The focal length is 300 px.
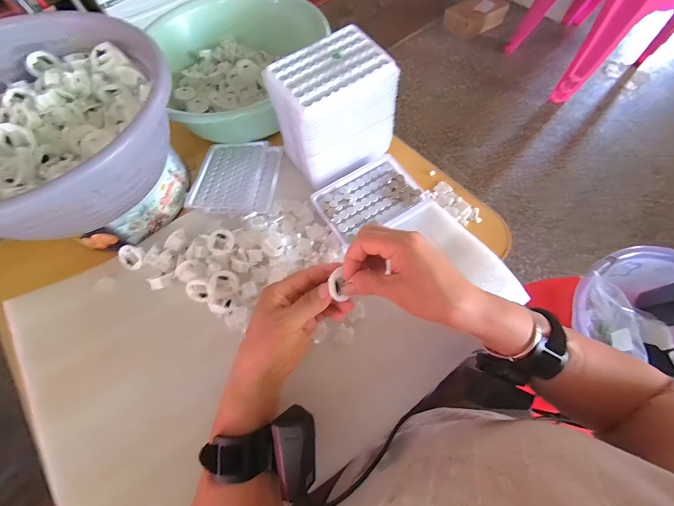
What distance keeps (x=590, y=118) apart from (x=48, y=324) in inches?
78.10

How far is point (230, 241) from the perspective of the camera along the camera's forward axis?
0.380 meters

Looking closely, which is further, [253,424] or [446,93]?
[446,93]

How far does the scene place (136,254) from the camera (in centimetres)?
39.1

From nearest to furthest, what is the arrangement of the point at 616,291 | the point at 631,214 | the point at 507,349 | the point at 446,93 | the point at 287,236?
the point at 507,349
the point at 287,236
the point at 616,291
the point at 631,214
the point at 446,93

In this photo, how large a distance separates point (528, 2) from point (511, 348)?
95.40 inches

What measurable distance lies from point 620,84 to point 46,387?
7.557ft

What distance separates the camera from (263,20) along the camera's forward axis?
52.4 centimetres

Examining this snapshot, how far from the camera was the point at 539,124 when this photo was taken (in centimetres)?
141.3

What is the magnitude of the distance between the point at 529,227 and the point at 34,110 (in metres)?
1.381

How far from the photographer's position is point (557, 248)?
1.145 m

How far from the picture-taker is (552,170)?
1302 mm

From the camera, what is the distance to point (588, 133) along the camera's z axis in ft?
4.528

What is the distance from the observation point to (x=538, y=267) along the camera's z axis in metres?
1.127

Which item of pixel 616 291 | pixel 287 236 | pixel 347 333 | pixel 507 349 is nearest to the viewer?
pixel 507 349

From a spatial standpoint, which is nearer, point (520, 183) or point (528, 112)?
point (520, 183)

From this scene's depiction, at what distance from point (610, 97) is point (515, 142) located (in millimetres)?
616

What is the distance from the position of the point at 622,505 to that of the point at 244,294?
351 millimetres

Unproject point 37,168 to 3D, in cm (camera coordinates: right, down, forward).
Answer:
(-30.8, -8.7, 31.3)

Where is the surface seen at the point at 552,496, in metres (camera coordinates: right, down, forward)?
(0.133, 0.151, 0.188)

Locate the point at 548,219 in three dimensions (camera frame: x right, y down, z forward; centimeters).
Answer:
(83.8, -13.2, 120.4)

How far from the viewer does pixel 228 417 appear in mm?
266

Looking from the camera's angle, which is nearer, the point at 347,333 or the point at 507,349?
the point at 507,349
